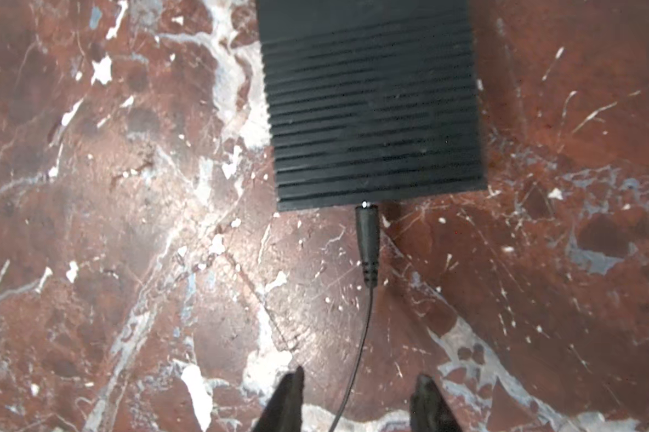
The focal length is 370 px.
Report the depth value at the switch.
Roughly 11.3 cm
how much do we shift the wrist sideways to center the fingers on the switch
Right by 0.5 cm
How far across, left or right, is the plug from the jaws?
Right by 0.7 cm
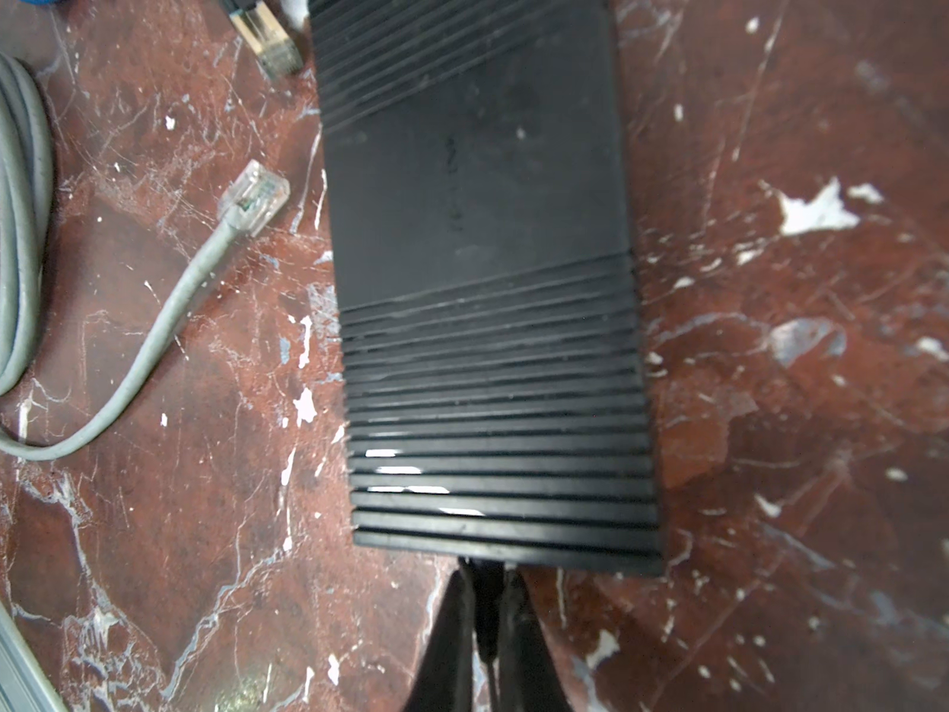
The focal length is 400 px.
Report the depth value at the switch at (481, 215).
Roughly 7.8 cm
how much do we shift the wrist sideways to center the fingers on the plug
Left by 6.8 cm
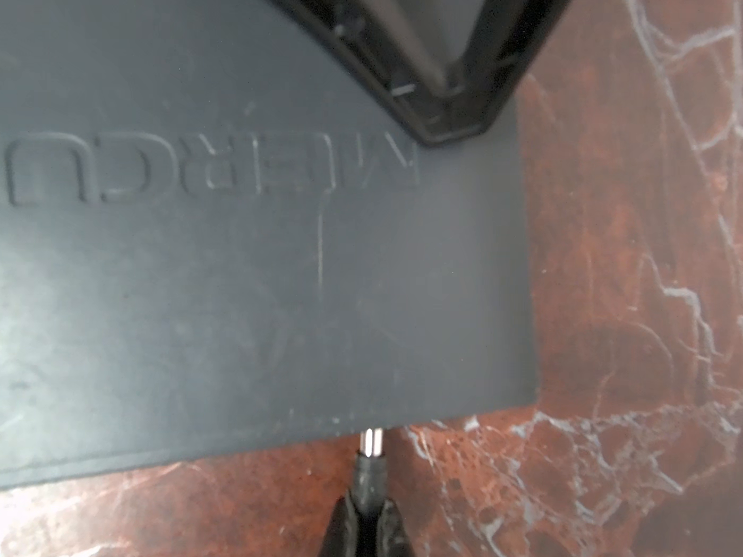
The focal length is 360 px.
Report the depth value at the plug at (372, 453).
Roughly 8.8 cm
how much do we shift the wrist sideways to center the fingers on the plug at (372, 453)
Right by 0.4 cm
